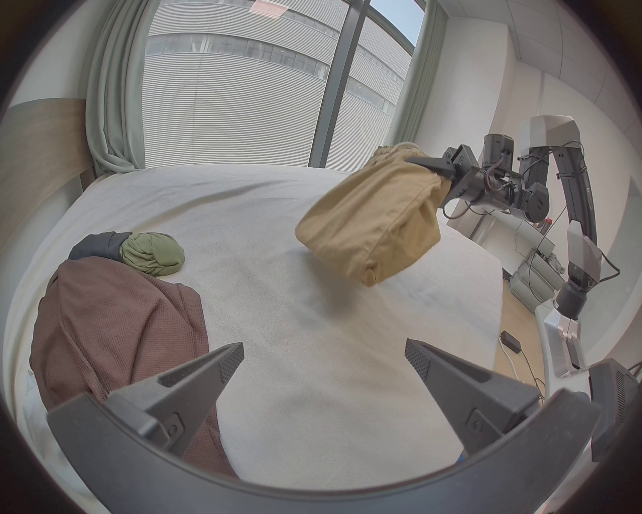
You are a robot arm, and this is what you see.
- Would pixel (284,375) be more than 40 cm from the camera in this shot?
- no
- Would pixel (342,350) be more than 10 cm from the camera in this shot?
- yes
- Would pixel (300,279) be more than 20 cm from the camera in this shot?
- yes
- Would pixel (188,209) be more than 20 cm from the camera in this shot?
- yes
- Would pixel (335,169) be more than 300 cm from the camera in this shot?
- no
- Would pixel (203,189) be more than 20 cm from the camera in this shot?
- yes
